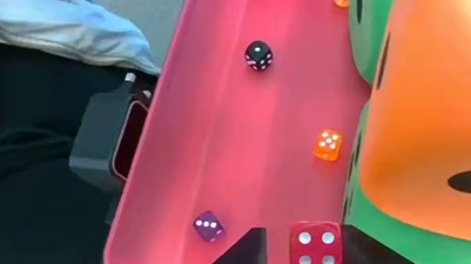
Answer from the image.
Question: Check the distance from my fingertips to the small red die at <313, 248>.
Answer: 0.5 centimetres.

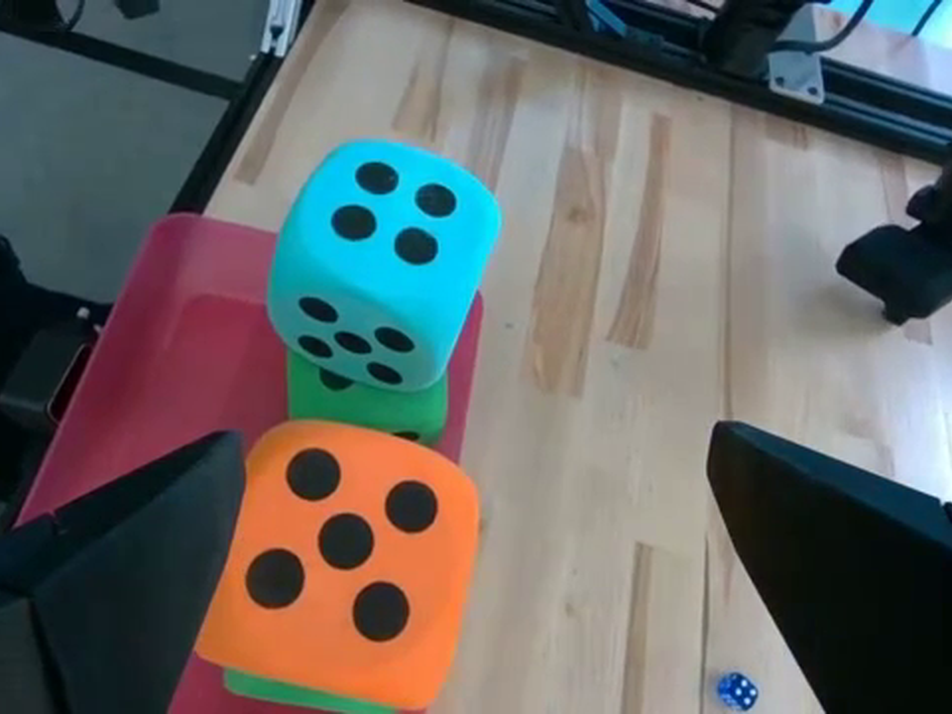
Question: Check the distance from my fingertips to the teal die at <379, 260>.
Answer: 14.8 centimetres.

